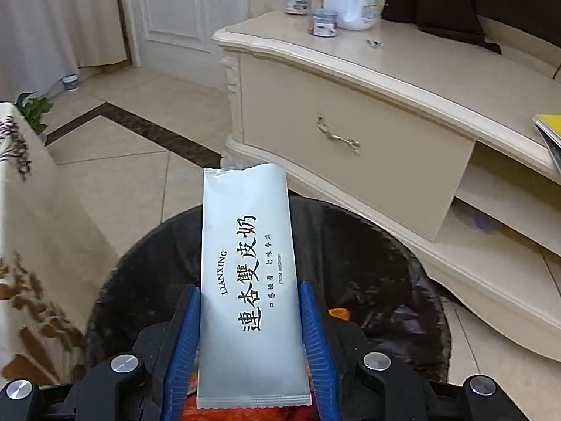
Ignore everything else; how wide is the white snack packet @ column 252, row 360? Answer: Approx. 32 mm
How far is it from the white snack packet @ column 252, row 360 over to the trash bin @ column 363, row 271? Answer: Approx. 241 mm
